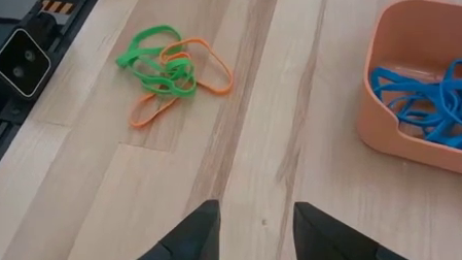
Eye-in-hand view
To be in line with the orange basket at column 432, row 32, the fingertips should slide 14.1 cm to the right.
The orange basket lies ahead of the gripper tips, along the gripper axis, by 16.4 cm.
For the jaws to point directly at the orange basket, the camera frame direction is up.
